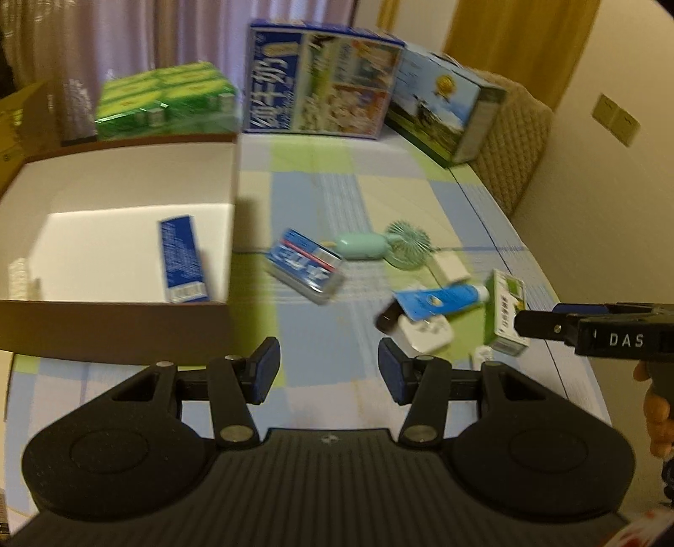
- Could you tell me how far apart the point at (186,21) and the point at (494,266) really are?
- ~1494 mm
- Could you tell me how far apart the blue carton at (182,256) and the point at (124,67) really are?
- ~1501 mm
- Could you tell me how far apart the point at (479,330) and the point at (472,495) really are?
- ~378 mm
